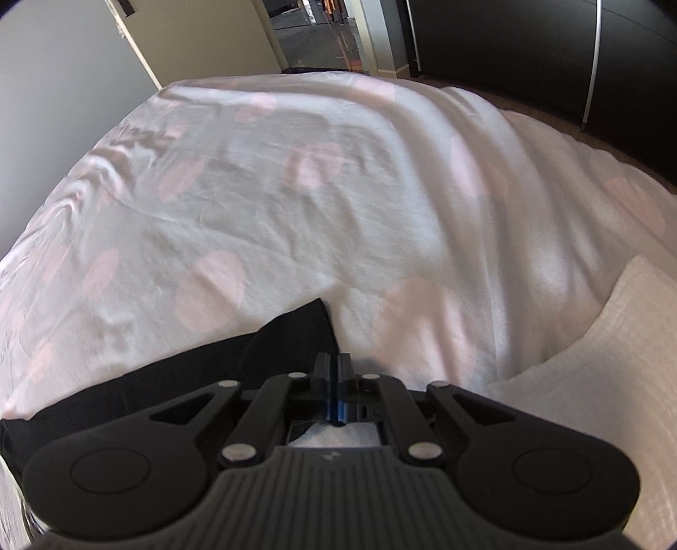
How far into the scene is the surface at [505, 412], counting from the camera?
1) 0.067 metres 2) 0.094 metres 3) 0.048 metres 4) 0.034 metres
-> 1
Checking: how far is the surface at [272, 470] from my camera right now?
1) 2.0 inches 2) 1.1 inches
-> 1
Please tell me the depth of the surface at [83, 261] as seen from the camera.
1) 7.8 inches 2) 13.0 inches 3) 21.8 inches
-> 2
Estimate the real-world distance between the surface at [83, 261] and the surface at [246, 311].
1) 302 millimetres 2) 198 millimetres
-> 1
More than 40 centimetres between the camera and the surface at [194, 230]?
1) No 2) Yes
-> 1
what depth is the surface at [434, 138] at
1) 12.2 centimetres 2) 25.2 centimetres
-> 2
